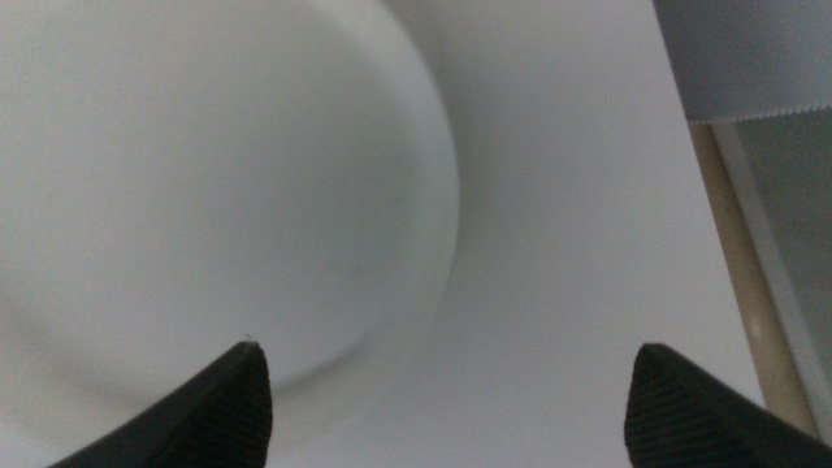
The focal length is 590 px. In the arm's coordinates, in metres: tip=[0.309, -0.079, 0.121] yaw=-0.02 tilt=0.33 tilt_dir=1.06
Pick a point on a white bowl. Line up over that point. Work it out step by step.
White bowl: at (222, 195)
Spot straight below the gripper: (387, 304)
Gap right in the picture ≈ -0.060 m
Gap up in the picture ≈ 0.042 m
Picture right, in the arm's axes = (cos(yaw), sin(yaw)) = (cos(-0.02), sin(-0.02)) = (1.000, -0.020)
Picture up, in the arm's axes = (-sin(yaw), cos(yaw)) = (0.020, 1.000)
Move = gap right × picture right + gap up × picture up = -0.060 × (1.000, -0.020) + 0.042 × (0.020, 1.000) = (-0.059, 0.043) m
Target = tip + move = (0.309, -0.079) + (-0.059, 0.043) = (0.250, -0.036) m
Distance to move = √((-0.059)² + 0.043²) = 0.073 m
Lined up to begin with (within 0.02 m)? 0.073 ≥ 0.02, so no
